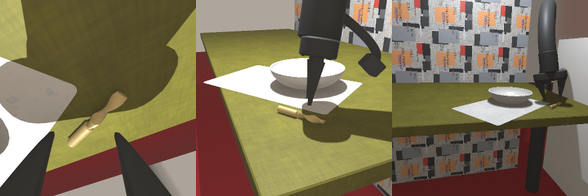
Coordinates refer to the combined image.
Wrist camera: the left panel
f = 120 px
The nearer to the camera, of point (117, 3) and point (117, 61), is point (117, 3).
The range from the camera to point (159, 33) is 82 millimetres.
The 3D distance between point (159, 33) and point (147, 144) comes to 2650 millimetres.
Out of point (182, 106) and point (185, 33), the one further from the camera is point (182, 106).
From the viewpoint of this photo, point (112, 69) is 91 millimetres away.
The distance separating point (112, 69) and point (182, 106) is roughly 122 millimetres.
